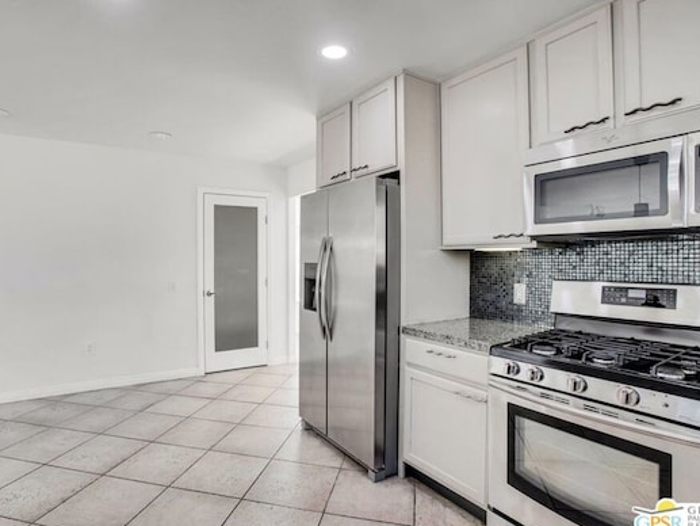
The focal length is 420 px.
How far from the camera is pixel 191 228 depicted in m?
4.60

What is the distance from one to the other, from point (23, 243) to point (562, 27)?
449 centimetres

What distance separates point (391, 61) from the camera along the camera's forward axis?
2.42m

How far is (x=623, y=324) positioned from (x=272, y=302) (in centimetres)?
381

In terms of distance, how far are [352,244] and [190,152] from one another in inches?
108

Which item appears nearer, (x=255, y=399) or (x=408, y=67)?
(x=408, y=67)

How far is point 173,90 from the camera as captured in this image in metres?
2.78

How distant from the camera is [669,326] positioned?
196 cm

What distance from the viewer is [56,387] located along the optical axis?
12.7 ft

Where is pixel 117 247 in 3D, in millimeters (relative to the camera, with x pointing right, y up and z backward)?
(-2410, 162, -4174)

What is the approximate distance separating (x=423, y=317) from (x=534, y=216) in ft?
2.89

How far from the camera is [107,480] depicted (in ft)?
7.97

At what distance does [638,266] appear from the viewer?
6.99 ft

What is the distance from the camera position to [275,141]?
4.05 meters

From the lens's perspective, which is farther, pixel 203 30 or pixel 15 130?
pixel 15 130

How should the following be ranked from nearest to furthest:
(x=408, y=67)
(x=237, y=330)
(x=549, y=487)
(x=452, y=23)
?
(x=549, y=487), (x=452, y=23), (x=408, y=67), (x=237, y=330)

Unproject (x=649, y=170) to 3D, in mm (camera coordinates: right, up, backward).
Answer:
(1205, 377, -1771)

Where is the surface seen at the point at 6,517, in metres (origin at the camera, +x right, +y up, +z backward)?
(-1.76, -1.30, -2.05)

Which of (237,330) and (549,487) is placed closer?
(549,487)

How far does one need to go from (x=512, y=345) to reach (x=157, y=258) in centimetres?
375

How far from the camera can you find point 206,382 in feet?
14.4

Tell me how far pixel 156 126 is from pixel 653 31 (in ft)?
11.2

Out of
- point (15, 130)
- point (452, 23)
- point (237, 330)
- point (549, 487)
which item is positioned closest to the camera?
point (549, 487)
